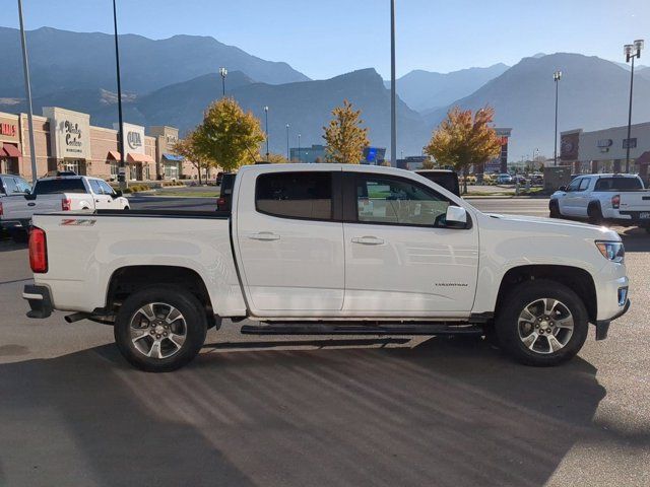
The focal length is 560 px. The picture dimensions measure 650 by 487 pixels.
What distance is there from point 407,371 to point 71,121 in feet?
205

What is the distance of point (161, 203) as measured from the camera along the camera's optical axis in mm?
33656

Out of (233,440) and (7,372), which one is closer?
(233,440)

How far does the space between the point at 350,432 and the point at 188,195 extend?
140 feet

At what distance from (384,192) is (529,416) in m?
2.34

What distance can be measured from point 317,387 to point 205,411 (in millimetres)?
1017

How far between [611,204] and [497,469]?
1441 cm

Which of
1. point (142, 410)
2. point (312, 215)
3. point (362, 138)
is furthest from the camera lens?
point (362, 138)

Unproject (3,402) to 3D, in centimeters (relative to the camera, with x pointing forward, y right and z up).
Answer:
(458, -263, -130)

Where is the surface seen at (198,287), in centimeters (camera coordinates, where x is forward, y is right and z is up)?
(545, -123, -43)

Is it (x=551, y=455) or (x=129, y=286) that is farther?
(x=129, y=286)

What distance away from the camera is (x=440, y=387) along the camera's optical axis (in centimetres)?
492

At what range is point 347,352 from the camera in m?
5.93

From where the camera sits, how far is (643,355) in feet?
18.9

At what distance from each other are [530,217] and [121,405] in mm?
4293

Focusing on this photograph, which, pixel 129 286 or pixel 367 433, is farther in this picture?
pixel 129 286

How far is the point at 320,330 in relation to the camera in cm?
523

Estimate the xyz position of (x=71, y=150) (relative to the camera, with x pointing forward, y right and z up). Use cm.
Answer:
(5978, -2703, 991)

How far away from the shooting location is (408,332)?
5.21m

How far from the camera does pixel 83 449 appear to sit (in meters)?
3.78

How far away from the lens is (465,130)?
46.0 meters

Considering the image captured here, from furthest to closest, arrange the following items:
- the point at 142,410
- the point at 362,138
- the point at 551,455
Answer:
the point at 362,138
the point at 142,410
the point at 551,455

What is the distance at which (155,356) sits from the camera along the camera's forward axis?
5.25 metres
